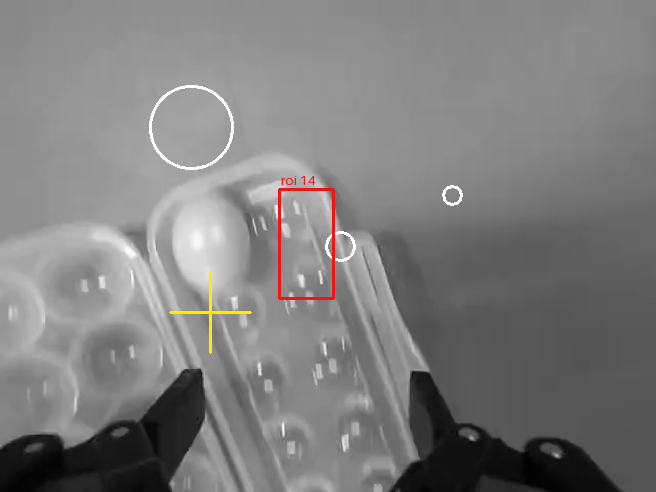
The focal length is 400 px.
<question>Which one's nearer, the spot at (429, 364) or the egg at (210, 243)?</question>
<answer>In the depth comparison of the spot at (429, 364) and the egg at (210, 243), the closer one is the egg at (210, 243).</answer>
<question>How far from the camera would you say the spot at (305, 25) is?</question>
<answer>The distance from the camera to the spot at (305, 25) is 23.0 cm.</answer>
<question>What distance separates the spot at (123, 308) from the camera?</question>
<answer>Relative to the camera, the spot at (123, 308) sits at a depth of 24.0 cm.</answer>
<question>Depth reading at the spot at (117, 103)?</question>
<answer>The spot at (117, 103) lies at roughly 24.0 cm from the camera.</answer>
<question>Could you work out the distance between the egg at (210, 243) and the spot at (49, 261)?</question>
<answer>The distance separating the egg at (210, 243) and the spot at (49, 261) is roughly 9.6 cm.</answer>
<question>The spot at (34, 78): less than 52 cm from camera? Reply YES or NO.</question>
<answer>YES</answer>
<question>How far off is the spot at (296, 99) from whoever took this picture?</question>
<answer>The camera depth at the spot at (296, 99) is 23.5 cm.</answer>
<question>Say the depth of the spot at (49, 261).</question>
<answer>In this image, the depth of the spot at (49, 261) is roughly 22.2 cm.</answer>
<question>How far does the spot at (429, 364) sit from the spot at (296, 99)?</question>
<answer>Going straight from the spot at (296, 99) to the spot at (429, 364) covers 18.3 cm.</answer>
